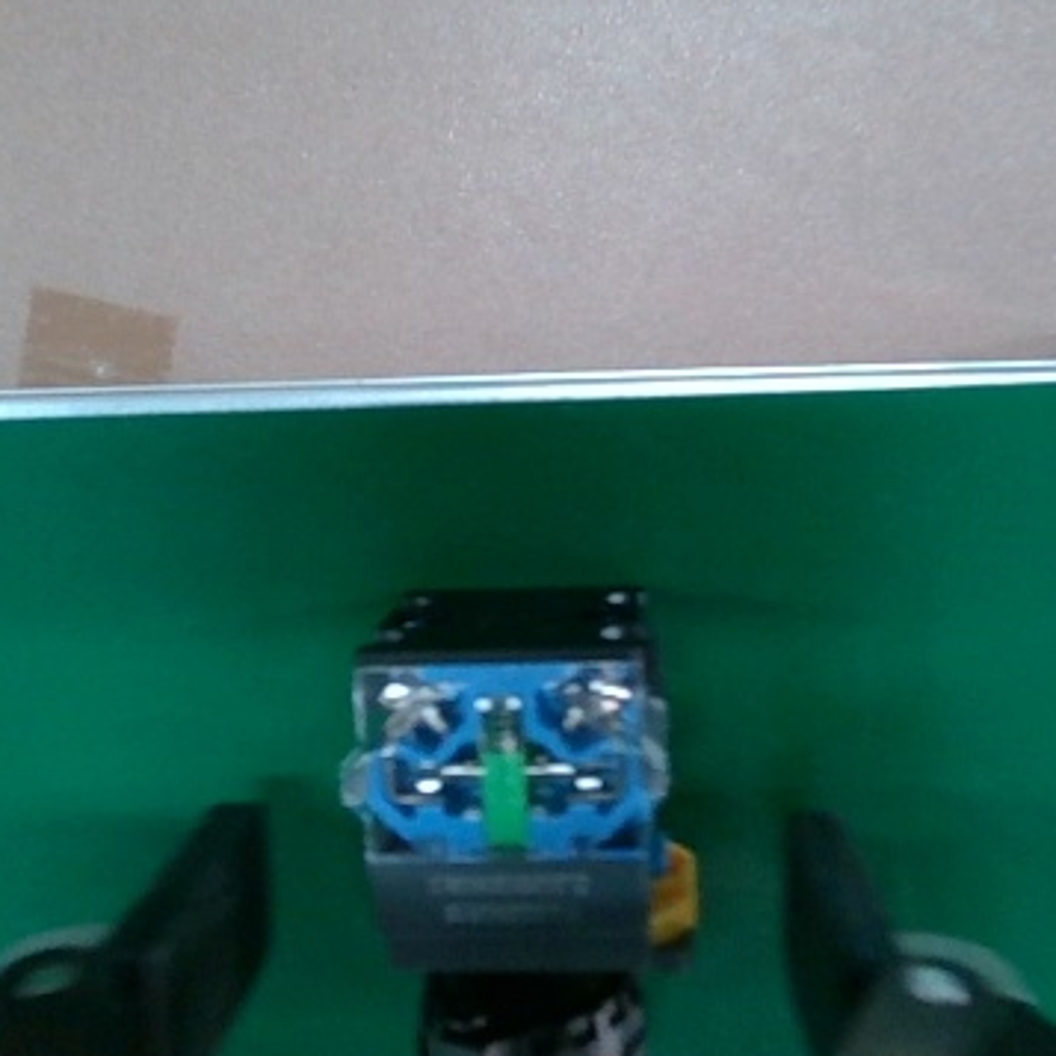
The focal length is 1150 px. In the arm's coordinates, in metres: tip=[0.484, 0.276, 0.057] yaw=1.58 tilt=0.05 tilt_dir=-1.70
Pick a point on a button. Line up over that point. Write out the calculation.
Button: at (504, 809)
Going straight down, the gripper lands at: (532, 859)
Error right in the picture ≈ 0.001 m
Error up in the picture ≈ 0.023 m
Picture right, in the arm's axes = (cos(yaw), sin(yaw)) = (cos(1.58), sin(1.58)) = (-0.009, 1.000)
Picture up, in the arm's axes = (-sin(yaw), cos(yaw)) = (-1.000, -0.009)
Move = error right × picture right + error up × picture up = 0.001 × (-0.009, 1.000) + 0.023 × (-1.000, -0.009) = (-0.023, 0.001) m
Goal = tip + move = (0.484, 0.276) + (-0.023, 0.001) = (0.461, 0.277) m
Length of the move = √((-0.023)² + 0.001²) = 0.023 m
Lined up already (within 0.02 m)? 0.023 ≥ 0.02, so no
